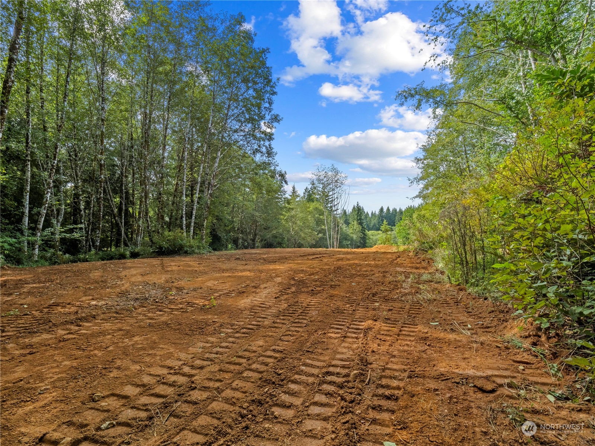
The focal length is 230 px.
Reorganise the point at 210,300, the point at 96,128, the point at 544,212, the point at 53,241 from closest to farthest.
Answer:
the point at 544,212, the point at 210,300, the point at 53,241, the point at 96,128

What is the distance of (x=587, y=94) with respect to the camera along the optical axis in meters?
2.36

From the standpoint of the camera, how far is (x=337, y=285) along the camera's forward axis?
5.02m

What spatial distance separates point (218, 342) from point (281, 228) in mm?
27592

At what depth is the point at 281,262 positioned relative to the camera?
8.50m

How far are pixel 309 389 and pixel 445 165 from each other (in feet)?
47.6

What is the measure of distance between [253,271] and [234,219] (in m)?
17.5

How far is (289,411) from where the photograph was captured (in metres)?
1.66

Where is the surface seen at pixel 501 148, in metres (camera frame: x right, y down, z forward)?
(7.99, -2.92, 9.14)

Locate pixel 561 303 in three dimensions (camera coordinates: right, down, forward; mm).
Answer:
(2223, 678, 1966)

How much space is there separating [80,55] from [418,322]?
587 inches

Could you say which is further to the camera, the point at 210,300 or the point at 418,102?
the point at 418,102

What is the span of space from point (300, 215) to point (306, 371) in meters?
30.4

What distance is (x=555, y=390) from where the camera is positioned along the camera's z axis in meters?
1.75

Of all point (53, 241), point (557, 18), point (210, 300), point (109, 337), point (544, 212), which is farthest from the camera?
point (53, 241)

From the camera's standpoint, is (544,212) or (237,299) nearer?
(544,212)

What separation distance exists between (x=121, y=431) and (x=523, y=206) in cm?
348

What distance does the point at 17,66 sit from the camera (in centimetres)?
711

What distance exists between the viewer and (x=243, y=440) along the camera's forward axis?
1428 millimetres

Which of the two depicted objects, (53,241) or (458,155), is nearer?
(53,241)

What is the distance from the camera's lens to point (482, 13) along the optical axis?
5.84 m

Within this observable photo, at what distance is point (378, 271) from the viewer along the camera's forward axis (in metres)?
6.54

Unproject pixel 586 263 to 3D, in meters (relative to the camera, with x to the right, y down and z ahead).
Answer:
(2.65, 0.37, 2.14)
